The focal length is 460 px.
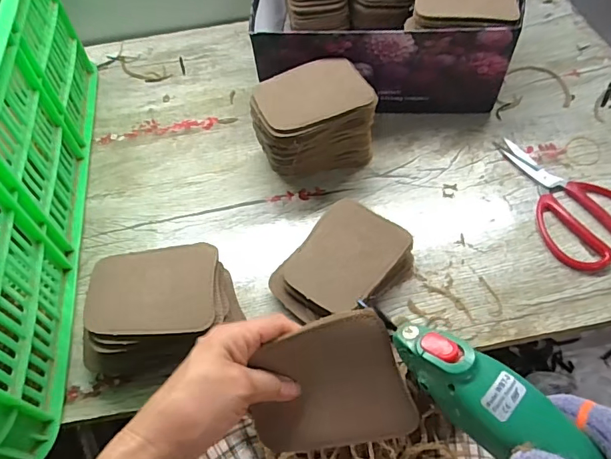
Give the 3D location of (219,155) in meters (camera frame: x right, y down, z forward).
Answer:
(-0.112, -0.096, 0.604)

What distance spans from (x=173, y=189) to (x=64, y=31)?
0.277 metres

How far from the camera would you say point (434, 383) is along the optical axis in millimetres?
271

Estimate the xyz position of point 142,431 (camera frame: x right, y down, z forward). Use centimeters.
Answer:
(-9.4, 11.7, 26.7)

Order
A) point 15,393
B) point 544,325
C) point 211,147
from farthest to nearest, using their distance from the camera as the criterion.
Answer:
point 211,147 → point 544,325 → point 15,393

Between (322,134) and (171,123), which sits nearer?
(322,134)

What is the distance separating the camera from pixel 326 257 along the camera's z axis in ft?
1.508

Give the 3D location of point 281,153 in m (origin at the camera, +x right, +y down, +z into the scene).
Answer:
(-0.027, -0.084, 0.512)

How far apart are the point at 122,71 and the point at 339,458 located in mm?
637

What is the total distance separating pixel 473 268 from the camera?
1.573 ft

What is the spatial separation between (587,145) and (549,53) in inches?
7.54

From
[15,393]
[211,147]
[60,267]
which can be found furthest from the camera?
[211,147]

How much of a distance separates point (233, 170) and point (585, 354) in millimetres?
819

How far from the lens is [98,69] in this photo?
732mm

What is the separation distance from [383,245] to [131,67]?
524 mm

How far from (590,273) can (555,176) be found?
12.7cm

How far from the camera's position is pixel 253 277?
1.621ft

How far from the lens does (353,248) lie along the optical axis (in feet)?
1.517

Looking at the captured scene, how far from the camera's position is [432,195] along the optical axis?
54.0cm

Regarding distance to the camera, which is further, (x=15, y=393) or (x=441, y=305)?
(x=441, y=305)

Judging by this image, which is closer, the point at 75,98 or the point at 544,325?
the point at 544,325

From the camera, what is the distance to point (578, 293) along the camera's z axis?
45.7 centimetres

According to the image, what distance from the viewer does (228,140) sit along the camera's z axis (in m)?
0.621
